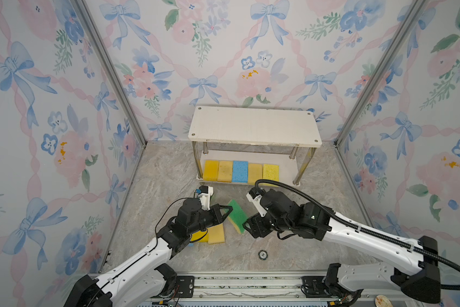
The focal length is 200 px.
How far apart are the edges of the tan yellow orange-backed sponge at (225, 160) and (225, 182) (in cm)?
11.5
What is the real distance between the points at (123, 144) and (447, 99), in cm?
130.8
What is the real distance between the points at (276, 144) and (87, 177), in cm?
72.0
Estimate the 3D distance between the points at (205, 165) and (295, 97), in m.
0.572
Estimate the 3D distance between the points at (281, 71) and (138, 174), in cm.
88.5
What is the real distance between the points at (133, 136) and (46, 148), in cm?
59.7
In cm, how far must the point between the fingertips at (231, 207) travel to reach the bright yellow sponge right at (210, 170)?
26.1
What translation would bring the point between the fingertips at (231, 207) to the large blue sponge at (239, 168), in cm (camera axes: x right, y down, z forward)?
4.5, -14.5, 22.8
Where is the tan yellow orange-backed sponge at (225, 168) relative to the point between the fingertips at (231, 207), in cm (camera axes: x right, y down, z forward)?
-2.6, -14.6, 22.0
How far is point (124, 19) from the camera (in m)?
0.778
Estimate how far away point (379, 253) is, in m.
0.440
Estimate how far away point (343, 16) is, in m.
0.777
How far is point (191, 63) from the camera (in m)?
0.913
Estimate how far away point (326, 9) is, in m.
0.762
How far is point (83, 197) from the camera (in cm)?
74.4
